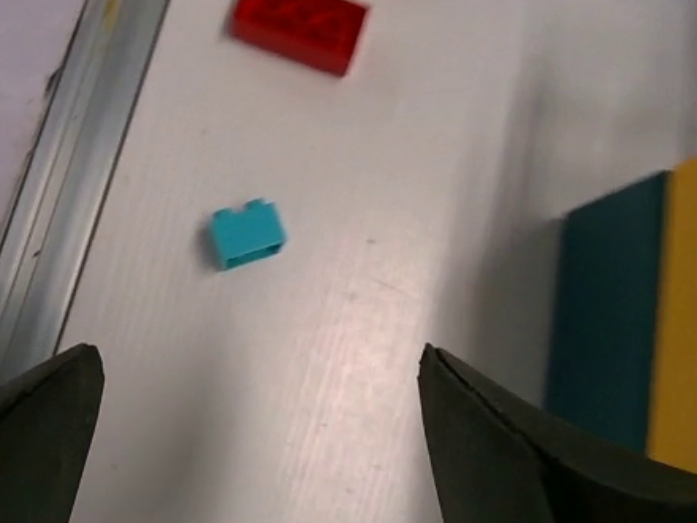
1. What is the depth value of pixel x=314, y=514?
about 29.5 cm
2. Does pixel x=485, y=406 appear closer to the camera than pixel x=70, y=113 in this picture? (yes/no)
yes
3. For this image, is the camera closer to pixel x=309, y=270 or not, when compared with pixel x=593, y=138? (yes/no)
yes
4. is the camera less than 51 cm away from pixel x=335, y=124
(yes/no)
yes
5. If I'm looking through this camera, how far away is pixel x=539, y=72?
about 36.5 cm
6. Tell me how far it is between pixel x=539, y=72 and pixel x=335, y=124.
about 12.3 cm
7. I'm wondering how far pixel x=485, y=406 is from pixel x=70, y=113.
about 27.4 cm
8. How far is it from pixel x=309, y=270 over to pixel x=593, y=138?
about 17.9 cm
